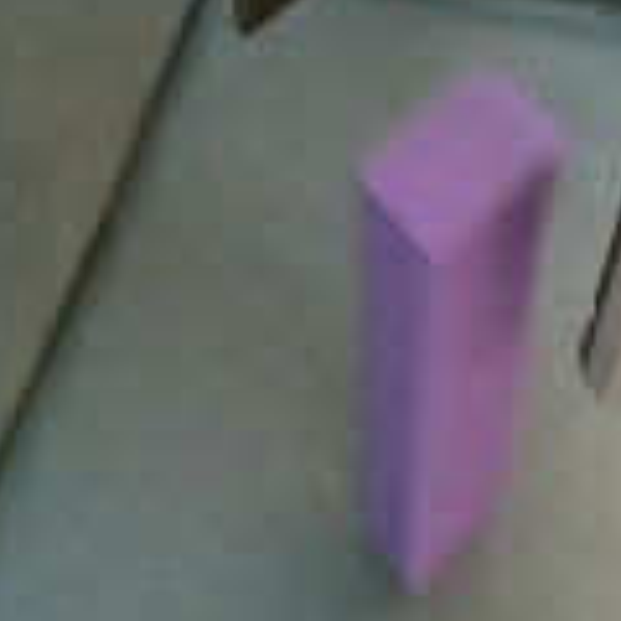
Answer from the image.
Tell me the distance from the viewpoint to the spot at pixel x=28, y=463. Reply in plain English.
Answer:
Seen from the camera, the spot at pixel x=28, y=463 lies at a depth of 0.232 m.
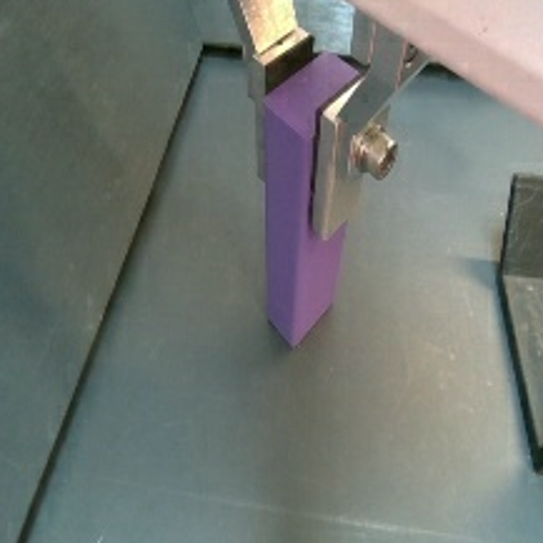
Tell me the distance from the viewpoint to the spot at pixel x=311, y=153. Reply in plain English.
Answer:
Seen from the camera, the spot at pixel x=311, y=153 lies at a depth of 0.124 m.
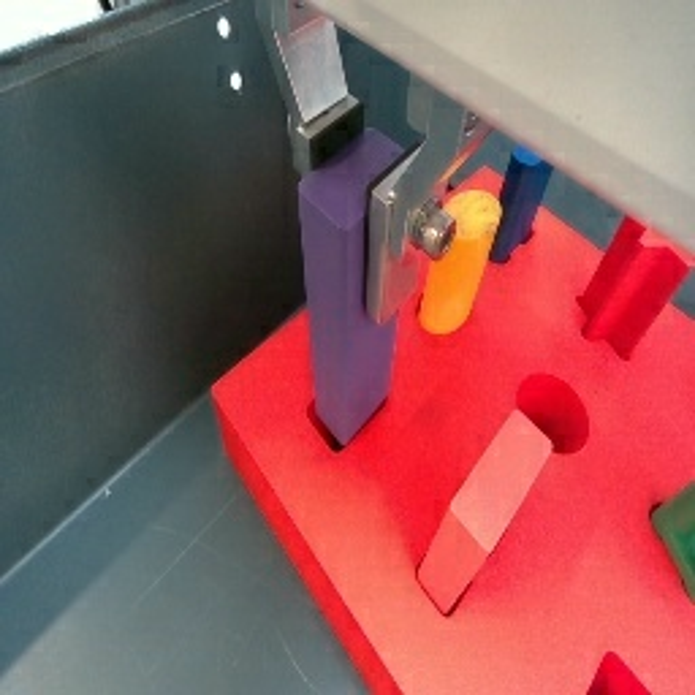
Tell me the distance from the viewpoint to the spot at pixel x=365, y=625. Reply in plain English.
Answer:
Seen from the camera, the spot at pixel x=365, y=625 lies at a depth of 0.159 m.
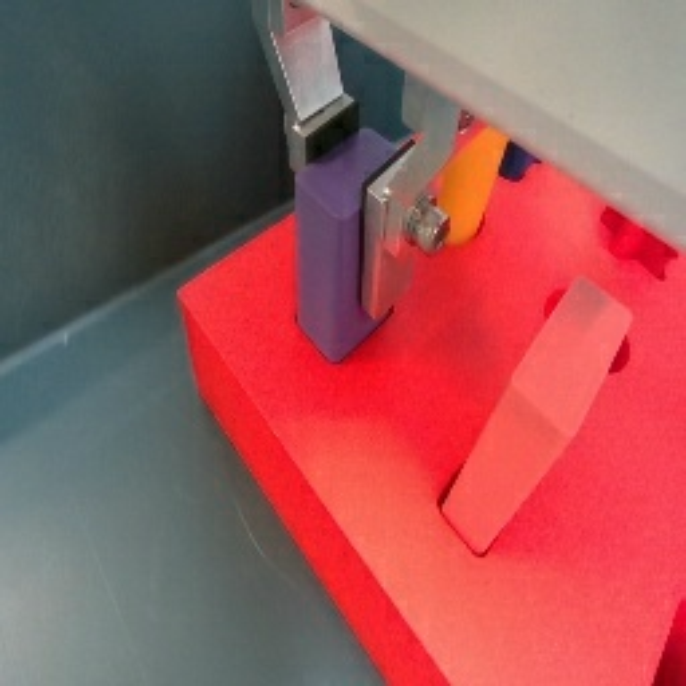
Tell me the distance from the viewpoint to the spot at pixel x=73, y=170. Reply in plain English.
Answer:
Seen from the camera, the spot at pixel x=73, y=170 lies at a depth of 0.186 m.
